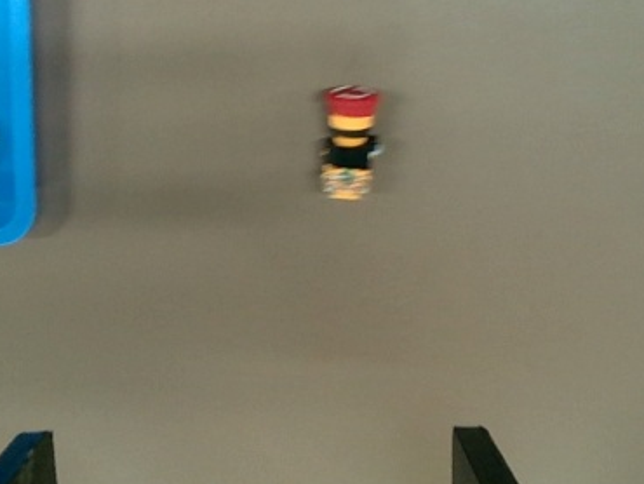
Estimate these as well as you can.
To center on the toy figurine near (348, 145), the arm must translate right.
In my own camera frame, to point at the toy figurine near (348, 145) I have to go up.
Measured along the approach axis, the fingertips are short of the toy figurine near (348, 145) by thirteen inches.
